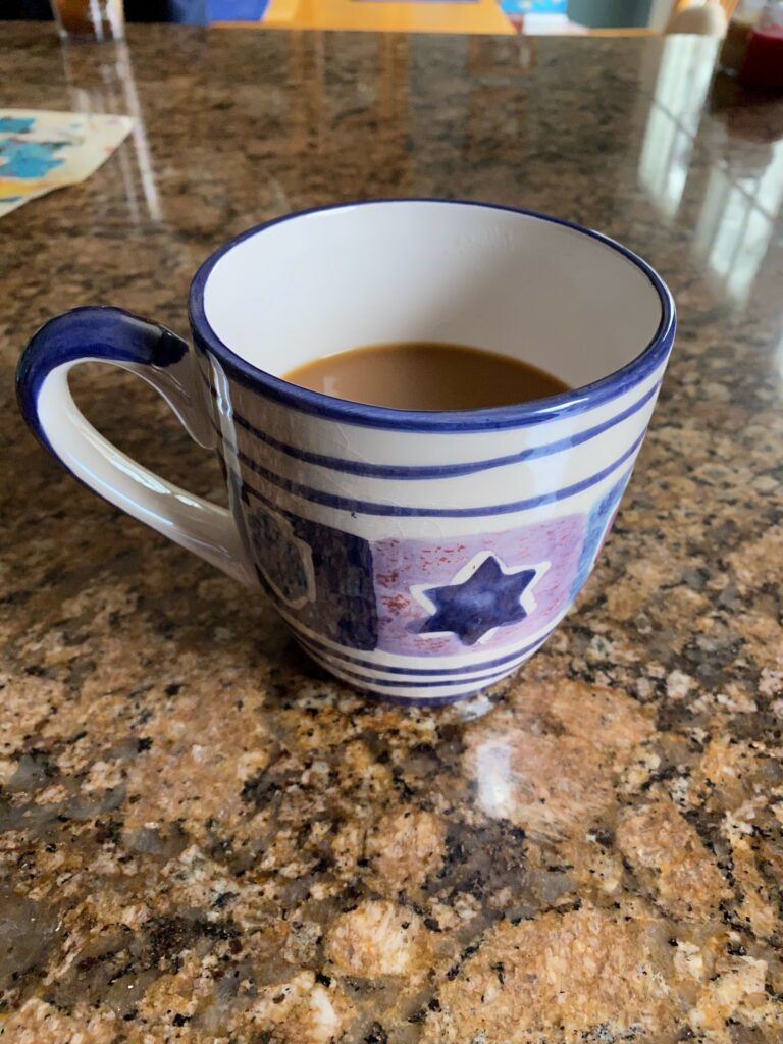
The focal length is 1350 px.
sensor-to-blue rim of mug at pixel (435,418) distance (meters) = 0.256
measured depth of pixel (332,288) (meters) = 0.373
lens-to-pixel (471,239) distance (meters) = 0.363
estimated depth of pixel (330,282) (meters) = 0.371
pixel (330,282)–the blue rim of mug at pixel (435,418) distance (meters) = 0.126
